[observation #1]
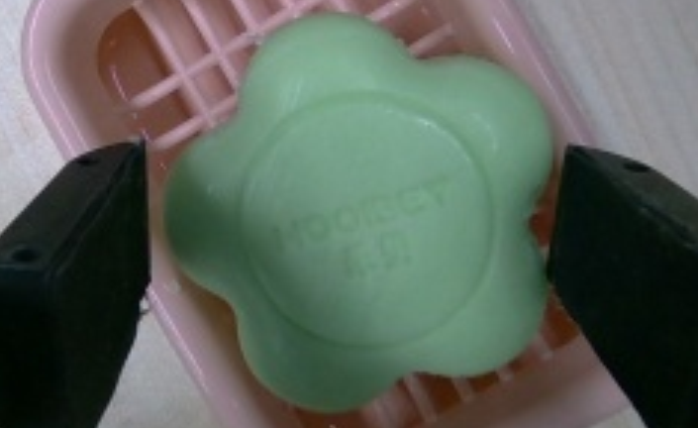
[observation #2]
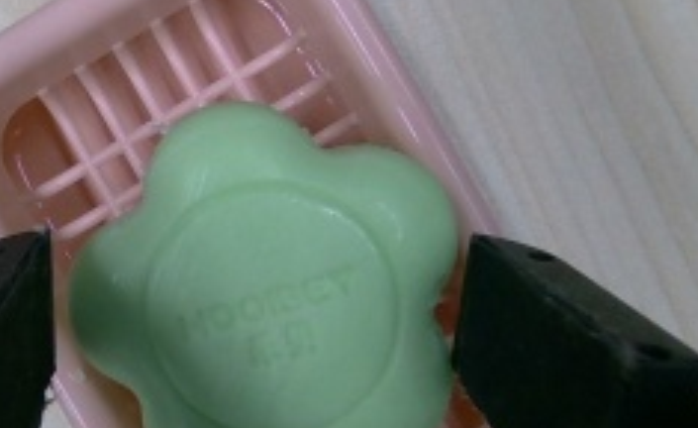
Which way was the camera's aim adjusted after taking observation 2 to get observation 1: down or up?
down
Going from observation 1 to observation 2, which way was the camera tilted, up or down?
up
